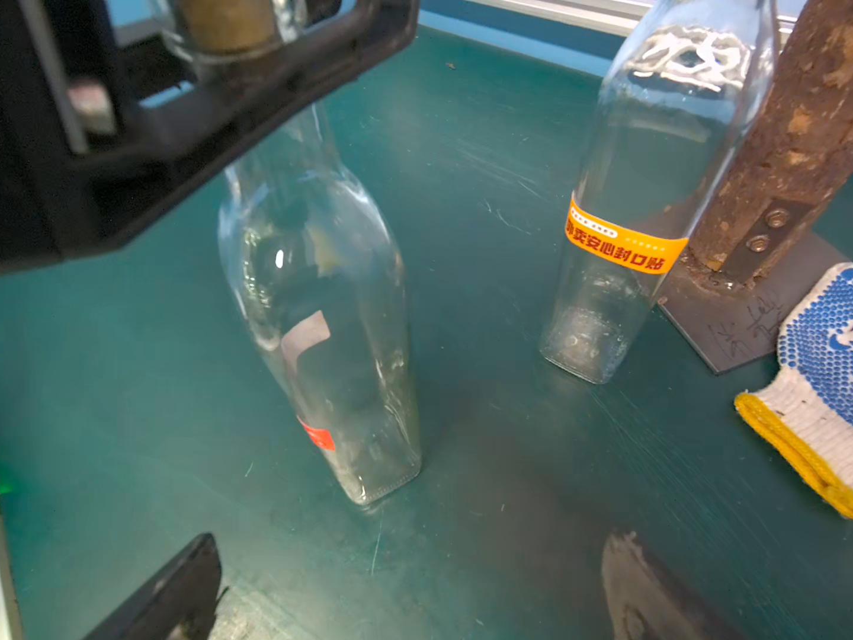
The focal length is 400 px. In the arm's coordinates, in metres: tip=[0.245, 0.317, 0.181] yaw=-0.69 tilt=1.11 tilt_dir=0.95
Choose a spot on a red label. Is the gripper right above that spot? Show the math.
Red label: pixel (320, 435)
Spot straight below the gripper: (443, 615)
Error right in the picture ≈ -0.044 m
Error up in the picture ≈ 0.053 m
Picture right, in the arm's axes = (cos(yaw), sin(yaw)) = (cos(-0.69), sin(-0.69)) = (0.771, -0.637)
Picture up, in the arm's axes = (-sin(yaw), cos(yaw)) = (0.637, 0.771)
Move = error right × picture right + error up × picture up = -0.044 × (0.771, -0.637) + 0.053 × (0.637, 0.771) = (0.000, 0.069) m
New position = tip + move = (0.245, 0.317) + (0.000, 0.069) = (0.245, 0.386) m
Distance to move = √(0.000² + 0.069²) = 0.069 m
Lined up (within 0.02 m)? 0.069 ≥ 0.02, so no
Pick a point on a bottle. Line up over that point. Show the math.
Bottle: pixel (688, 80)
Spot straight below the gripper: (443, 615)
Error right in the picture ≈ 0.108 m
Error up in the picture ≈ 0.140 m
Picture right, in the arm's axes = (cos(yaw), sin(yaw)) = (cos(-0.69), sin(-0.69)) = (0.771, -0.637)
Picture up, in the arm's axes = (-sin(yaw), cos(yaw)) = (0.637, 0.771)
Move = error right × picture right + error up × picture up = 0.108 × (0.771, -0.637) + 0.140 × (0.637, 0.771) = (0.172, 0.039) m
New position = tip + move = (0.245, 0.317) + (0.172, 0.039) = (0.417, 0.356) m
Distance to move = √(0.172² + 0.039²) = 0.176 m
Already lined up (within 0.02 m)? 0.176 ≥ 0.02, so no
